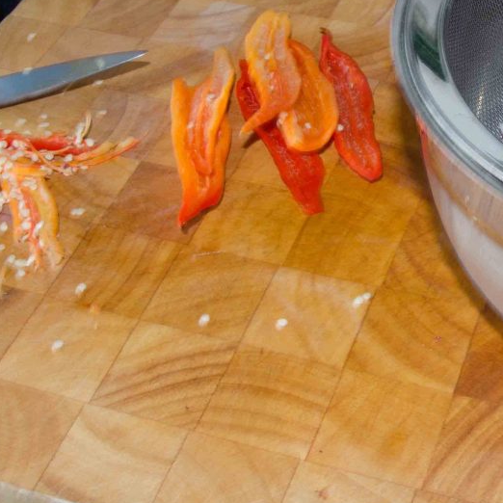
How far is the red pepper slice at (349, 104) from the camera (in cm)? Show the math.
Edges: (330, 34), (356, 174)
Real size: about 6.6 cm
Size in pixels = sqrt((356 - 330)^2 + (174 - 34)^2) = 142 px
Focal length: about 1220 px
Distance from the camera = focal length * real size / size in pixels = 1220 * 6.6 / 142 = 56.7 cm
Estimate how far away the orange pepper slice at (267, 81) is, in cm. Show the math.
Edges: (270, 10), (268, 122)
Real size: about 5.2 cm
Size in pixels = sqrt((270 - 268)^2 + (122 - 10)^2) = 112 px
Distance from the camera = focal length * real size / size in pixels = 1220 * 5.2 / 112 = 56.6 cm
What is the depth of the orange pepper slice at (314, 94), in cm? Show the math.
Edges: (308, 47), (293, 150)
Real size: about 4.7 cm
Size in pixels = sqrt((308 - 293)^2 + (150 - 47)^2) = 104 px
Distance from the camera = focal length * real size / size in pixels = 1220 * 4.7 / 104 = 55.1 cm
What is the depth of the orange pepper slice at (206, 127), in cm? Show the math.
Edges: (219, 49), (209, 210)
Real size: about 7.2 cm
Size in pixels = sqrt((219 - 209)^2 + (210 - 49)^2) = 161 px
Distance from the camera = focal length * real size / size in pixels = 1220 * 7.2 / 161 = 54.6 cm
